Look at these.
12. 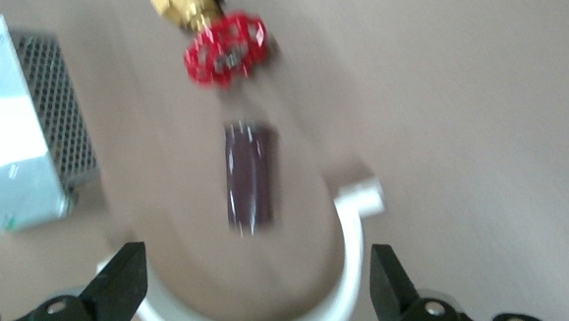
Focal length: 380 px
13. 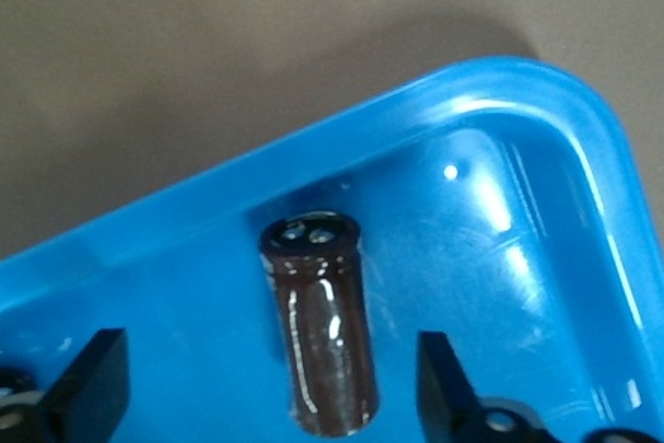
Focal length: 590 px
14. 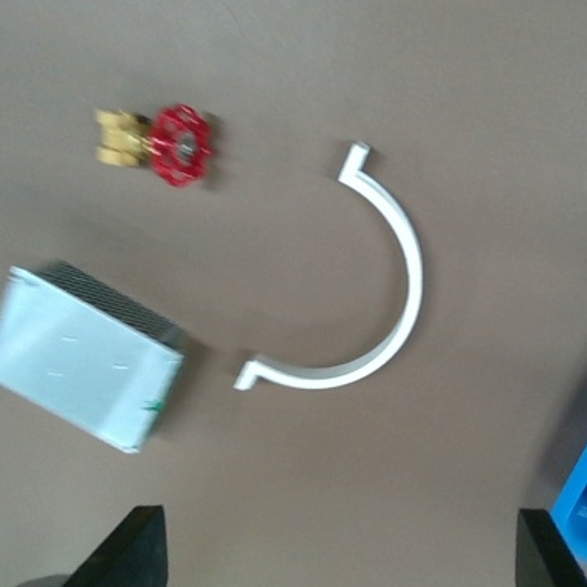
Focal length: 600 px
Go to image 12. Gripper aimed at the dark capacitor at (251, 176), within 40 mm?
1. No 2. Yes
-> 2
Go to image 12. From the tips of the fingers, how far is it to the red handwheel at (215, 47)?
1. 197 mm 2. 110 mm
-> 2
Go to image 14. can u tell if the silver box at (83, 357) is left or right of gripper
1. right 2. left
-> 2
